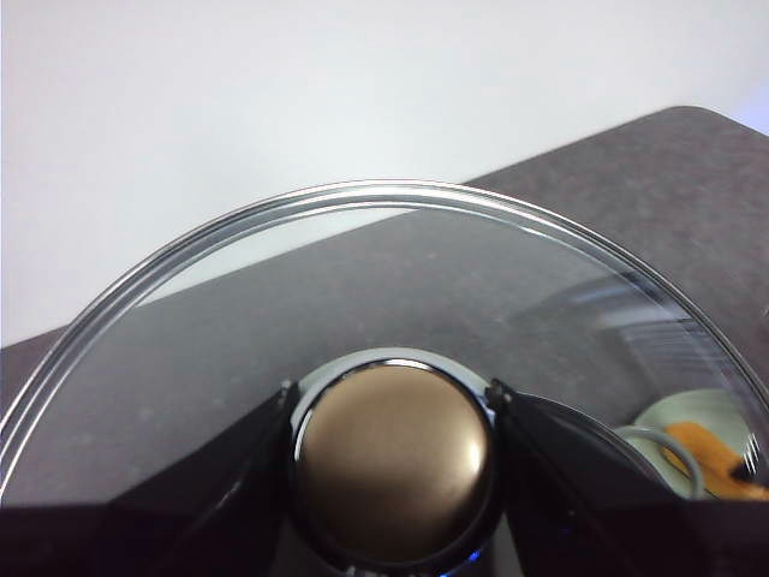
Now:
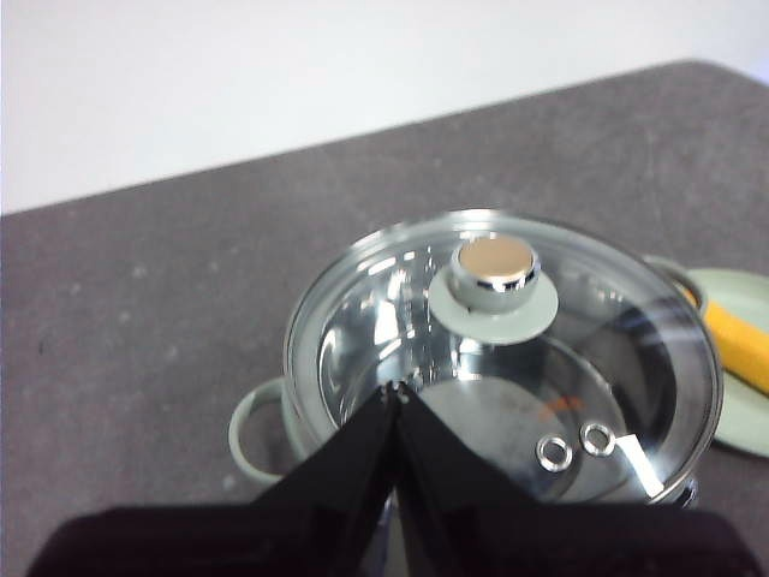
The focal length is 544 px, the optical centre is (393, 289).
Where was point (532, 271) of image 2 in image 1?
hidden
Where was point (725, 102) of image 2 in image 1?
[717, 160]
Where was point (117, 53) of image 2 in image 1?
[106, 194]
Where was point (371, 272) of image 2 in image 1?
hidden
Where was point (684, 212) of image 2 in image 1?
hidden
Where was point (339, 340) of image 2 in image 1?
hidden
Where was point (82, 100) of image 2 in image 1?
[76, 240]
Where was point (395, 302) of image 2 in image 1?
hidden
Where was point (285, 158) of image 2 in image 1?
[281, 260]
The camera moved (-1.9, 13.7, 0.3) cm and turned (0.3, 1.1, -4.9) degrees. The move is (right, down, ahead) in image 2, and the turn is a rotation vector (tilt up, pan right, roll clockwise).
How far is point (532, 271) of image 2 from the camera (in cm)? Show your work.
Match in image 1: hidden, so can't triangulate
Depth by eye ~ 27.7 cm
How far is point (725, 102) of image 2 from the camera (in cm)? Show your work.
Match in image 1: (717, 160)
Lens distortion: small
Without the rotation = (717, 160) rotated by (-0.3, -1.1, 4.9) degrees = (712, 192)
Parallax in y = 192 - 102 = 90 px
Pixels from centre = 192 - 289 = -97 px
Depth = (focal length * move down - pixels from centre * move ahead) / parallax = (544 * 13.7 - (-97) * 0.3) / 90 = (7452.8 - (-29.1)) / 90 = 7481.9 / 90 = 83.1 cm
